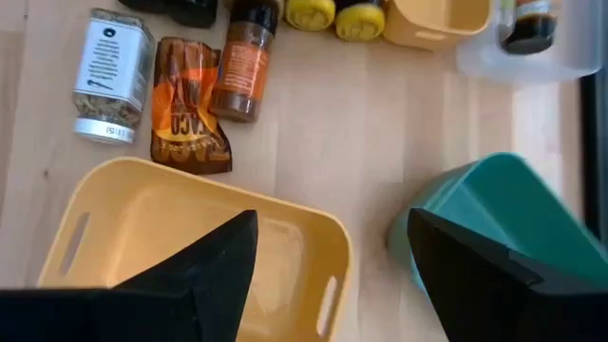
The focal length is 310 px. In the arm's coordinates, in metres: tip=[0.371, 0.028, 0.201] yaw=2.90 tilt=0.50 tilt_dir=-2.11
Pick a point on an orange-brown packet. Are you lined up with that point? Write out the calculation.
Orange-brown packet: pixel (188, 145)
Going straight down, the gripper lands at: (284, 214)
Gap right in the picture ~ -0.090 m
Gap up in the picture ~ 0.062 m
Picture right, in the arm's axes = (cos(yaw), sin(yaw)) = (cos(2.90), sin(2.90)) = (-0.971, 0.239)
Picture up, in the arm's axes = (-sin(yaw), cos(yaw)) = (-0.239, -0.971)
Move = gap right * picture right + gap up * picture up = -0.090 * (-0.971, 0.239) + 0.062 * (-0.239, -0.971) = (0.073, -0.082) m
Goal = tip + move = (0.371, 0.028) + (0.073, -0.082) = (0.444, -0.054) m
Distance to move = sqrt(0.073**2 + (-0.082)**2) = 0.110 m
Lined up (within 0.02 m)? 0.110 >= 0.02, so no
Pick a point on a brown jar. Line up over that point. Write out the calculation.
Brown jar: pixel (254, 17)
Going straight down, the gripper lands at: (284, 214)
Gap right in the picture ~ -0.032 m
Gap up in the picture ~ 0.177 m
Picture right, in the arm's axes = (cos(yaw), sin(yaw)) = (cos(2.90), sin(2.90)) = (-0.971, 0.239)
Picture up, in the arm's axes = (-sin(yaw), cos(yaw)) = (-0.239, -0.971)
Move = gap right * picture right + gap up * picture up = -0.032 * (-0.971, 0.239) + 0.177 * (-0.239, -0.971) = (-0.011, -0.180) m
Goal = tip + move = (0.371, 0.028) + (-0.011, -0.180) = (0.360, -0.152) m
Distance to move = sqrt((-0.011)**2 + (-0.180)**2) = 0.180 m
Lined up already (within 0.02 m)? 0.180 >= 0.02, so no
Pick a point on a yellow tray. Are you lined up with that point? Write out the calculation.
Yellow tray: pixel (144, 207)
Going straight down, the gripper lands at: (284, 214)
Gap right in the picture ~ -0.129 m
Gap up in the picture ~ 0.006 m
Picture right, in the arm's axes = (cos(yaw), sin(yaw)) = (cos(2.90), sin(2.90)) = (-0.971, 0.239)
Picture up, in the arm's axes = (-sin(yaw), cos(yaw)) = (-0.239, -0.971)
Move = gap right * picture right + gap up * picture up = -0.129 * (-0.971, 0.239) + 0.006 * (-0.239, -0.971) = (0.124, -0.037) m
Goal = tip + move = (0.371, 0.028) + (0.124, -0.037) = (0.495, -0.009) m
Distance to move = sqrt(0.124**2 + (-0.037)**2) = 0.129 m
Lined up (within 0.02 m)? 0.129 >= 0.02, so no
